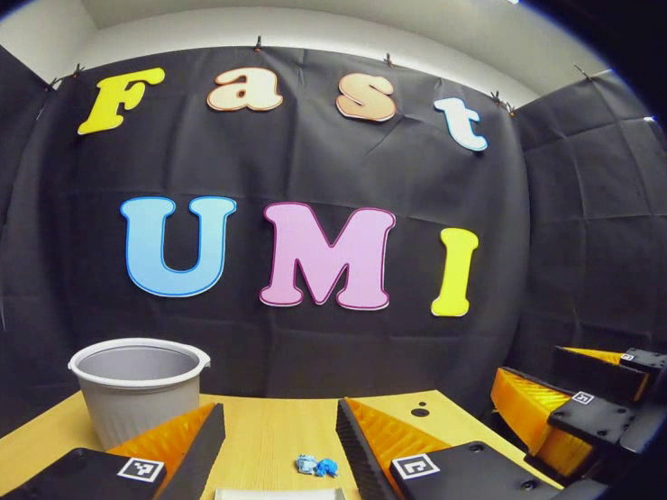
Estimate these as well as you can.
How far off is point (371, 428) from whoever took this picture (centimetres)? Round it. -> Around 10 cm.
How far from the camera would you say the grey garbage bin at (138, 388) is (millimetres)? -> The grey garbage bin at (138, 388) sits about 262 mm away.
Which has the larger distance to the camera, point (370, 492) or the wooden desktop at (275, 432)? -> I think the wooden desktop at (275, 432).
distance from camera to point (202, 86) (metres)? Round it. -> 0.73 m or so.
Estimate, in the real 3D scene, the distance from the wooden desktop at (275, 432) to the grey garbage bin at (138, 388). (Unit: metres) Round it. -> About 0.37 m apart.
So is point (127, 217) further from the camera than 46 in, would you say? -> no
